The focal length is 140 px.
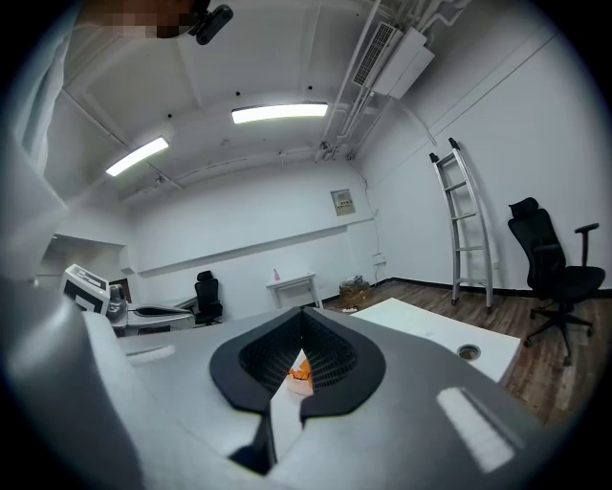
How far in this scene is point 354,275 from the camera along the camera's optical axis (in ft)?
8.245

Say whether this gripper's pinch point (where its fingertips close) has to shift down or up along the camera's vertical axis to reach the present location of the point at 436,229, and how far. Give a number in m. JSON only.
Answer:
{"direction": "up", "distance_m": 0.166}

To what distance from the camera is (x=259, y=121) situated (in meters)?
1.692

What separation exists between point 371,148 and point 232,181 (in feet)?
8.332

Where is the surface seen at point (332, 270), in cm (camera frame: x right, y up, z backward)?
(44.3, -56.7, -248.1)

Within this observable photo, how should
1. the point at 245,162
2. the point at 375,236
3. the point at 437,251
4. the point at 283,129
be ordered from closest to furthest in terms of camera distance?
1. the point at 437,251
2. the point at 283,129
3. the point at 245,162
4. the point at 375,236

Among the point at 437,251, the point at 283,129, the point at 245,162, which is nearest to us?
the point at 437,251

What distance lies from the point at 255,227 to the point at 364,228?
1950mm

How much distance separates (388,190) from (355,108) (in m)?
1.366

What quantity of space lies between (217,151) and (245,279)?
217.2cm

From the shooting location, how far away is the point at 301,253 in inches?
96.27

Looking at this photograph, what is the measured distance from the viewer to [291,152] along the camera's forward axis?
2.141 m

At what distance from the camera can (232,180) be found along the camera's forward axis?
7.604 ft

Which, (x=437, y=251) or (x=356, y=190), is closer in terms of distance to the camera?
(x=437, y=251)

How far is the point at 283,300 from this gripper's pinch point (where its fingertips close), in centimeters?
245.8

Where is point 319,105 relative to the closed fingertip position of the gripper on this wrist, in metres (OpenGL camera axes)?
(0.150, 1.536, -1.171)

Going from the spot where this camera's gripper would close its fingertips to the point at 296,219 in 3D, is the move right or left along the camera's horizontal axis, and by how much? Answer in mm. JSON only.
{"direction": "left", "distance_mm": 166}

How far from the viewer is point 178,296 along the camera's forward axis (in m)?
1.992

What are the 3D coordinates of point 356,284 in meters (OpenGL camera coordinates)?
(0.788, -0.749, -2.191)

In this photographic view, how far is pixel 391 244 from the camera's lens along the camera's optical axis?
2341 millimetres

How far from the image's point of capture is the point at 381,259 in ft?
8.223

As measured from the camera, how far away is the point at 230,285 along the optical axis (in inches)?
86.43

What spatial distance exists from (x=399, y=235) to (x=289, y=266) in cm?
189.5

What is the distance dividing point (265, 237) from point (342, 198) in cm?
156.0

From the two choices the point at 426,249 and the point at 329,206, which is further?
the point at 329,206

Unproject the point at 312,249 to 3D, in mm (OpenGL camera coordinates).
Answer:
(88, -193, -2477)
